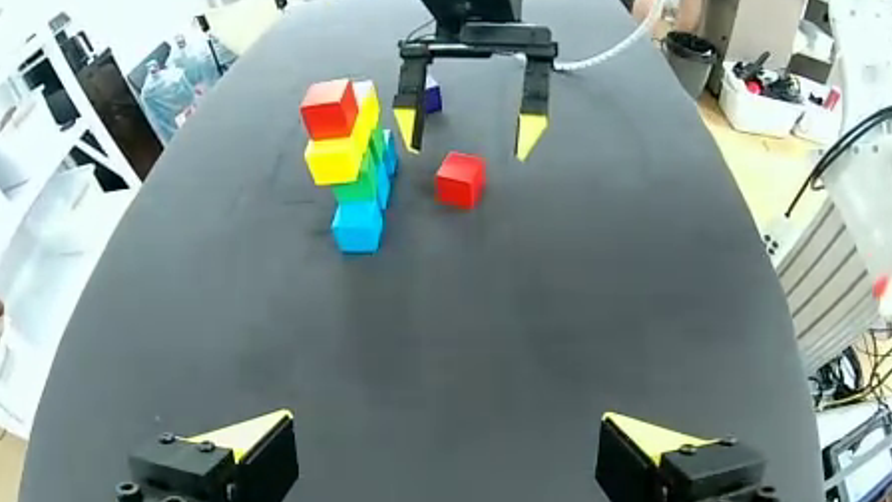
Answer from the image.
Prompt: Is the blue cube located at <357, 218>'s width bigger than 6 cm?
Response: no

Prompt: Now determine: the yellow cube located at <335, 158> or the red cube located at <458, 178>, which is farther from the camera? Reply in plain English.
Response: Between the yellow cube located at <335, 158> and the red cube located at <458, 178>, the greater distance from the camera belongs to the red cube.

